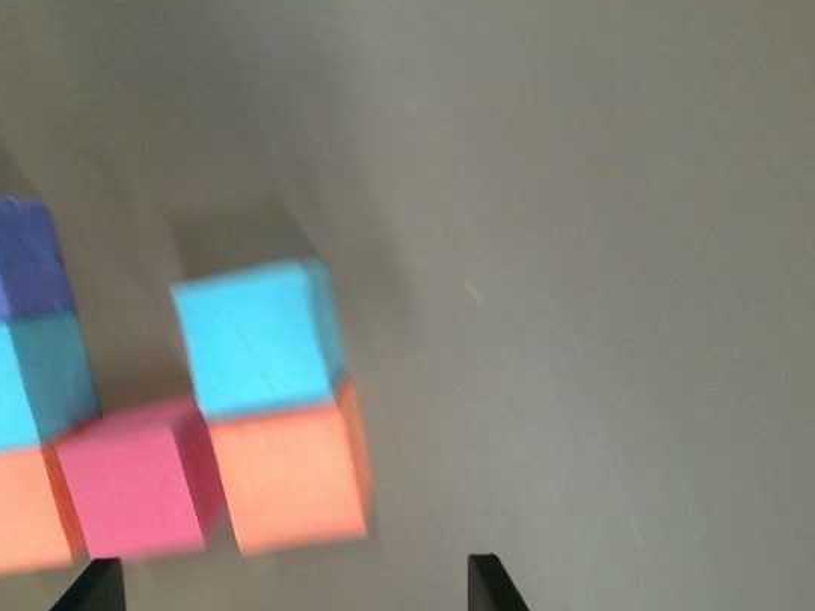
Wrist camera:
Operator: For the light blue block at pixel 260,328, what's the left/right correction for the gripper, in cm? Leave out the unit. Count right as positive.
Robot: -2.1
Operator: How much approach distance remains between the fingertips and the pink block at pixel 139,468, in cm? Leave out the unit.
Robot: 10.8
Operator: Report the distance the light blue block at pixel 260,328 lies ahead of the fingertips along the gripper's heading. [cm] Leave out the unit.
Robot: 9.7
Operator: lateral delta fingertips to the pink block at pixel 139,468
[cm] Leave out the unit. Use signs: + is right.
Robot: -7.9
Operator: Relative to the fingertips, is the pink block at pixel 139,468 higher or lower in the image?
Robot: higher
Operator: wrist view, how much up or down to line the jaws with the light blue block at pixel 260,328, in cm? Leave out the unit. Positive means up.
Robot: 5.8
